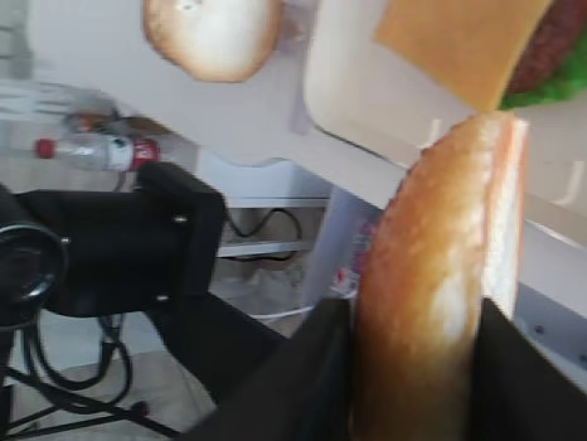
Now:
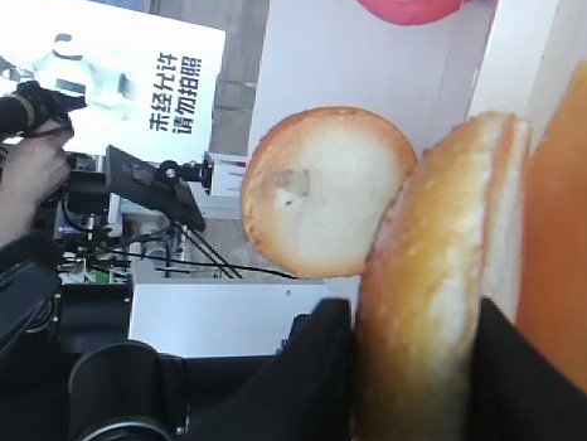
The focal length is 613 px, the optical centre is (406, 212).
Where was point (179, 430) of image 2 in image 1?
[61, 245]
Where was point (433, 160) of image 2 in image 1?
moved
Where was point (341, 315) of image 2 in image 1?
on the gripper
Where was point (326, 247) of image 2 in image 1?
[215, 53]
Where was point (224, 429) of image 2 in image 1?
on the gripper
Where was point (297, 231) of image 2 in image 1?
[193, 34]
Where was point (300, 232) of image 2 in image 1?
[195, 36]
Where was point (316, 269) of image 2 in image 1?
[207, 71]
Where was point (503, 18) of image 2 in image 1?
out of view
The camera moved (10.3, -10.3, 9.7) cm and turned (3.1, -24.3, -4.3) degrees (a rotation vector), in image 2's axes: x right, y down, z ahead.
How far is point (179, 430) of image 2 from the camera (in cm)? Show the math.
Same point in image 1: (61, 245)
Lens distortion: small
With the camera's turn undone = (61, 245) rotated by (-3.1, 24.3, 4.3) degrees = (348, 259)
Parallax in y = 259 − 430 = -171 px
Pixels from centre = 259 − 212 = 47 px
Depth = (focal length × move down − pixels from centre × move ahead) / parallax = (613 × (-10.3) − 47 × 9.7) / (-171) = (-6313.9 − 455.9) / (-171) = -6769.8 / (-171) = 39.6 cm
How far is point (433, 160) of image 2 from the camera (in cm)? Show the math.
Same point in image 1: it moved, so can't triangulate
Depth by eye ≈ 12.5 cm
